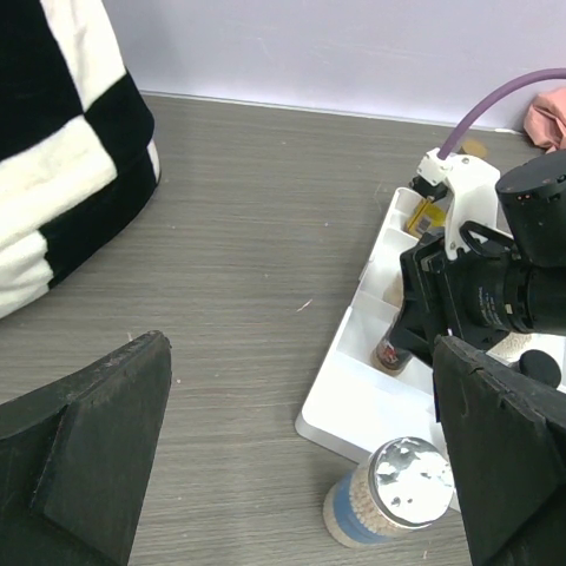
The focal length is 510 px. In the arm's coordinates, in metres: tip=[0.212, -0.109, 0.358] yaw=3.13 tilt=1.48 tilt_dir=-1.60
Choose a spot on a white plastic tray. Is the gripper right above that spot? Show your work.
White plastic tray: at (369, 407)
Spot straight below the gripper: (210, 535)
Offset right in the image: about 0.146 m
Offset up in the image: about 0.123 m
Image right, in the arm's axes = (cos(yaw), sin(yaw)) = (cos(3.13), sin(3.13)) = (-1.000, 0.012)
Image up, in the arm's axes = (-sin(yaw), cos(yaw)) = (-0.012, -1.000)
Move = offset right * image right + offset up * image up = 0.146 * (-1.000, 0.012) + 0.123 * (-0.012, -1.000) = (-0.147, -0.121) m
New position = tip + move = (0.212, -0.109) + (-0.147, -0.121) = (0.065, -0.230) m
Distance to move = sqrt((-0.147)^2 + (-0.121)^2) = 0.190 m
Lined up (within 0.02 m)? 0.190 >= 0.02, so no
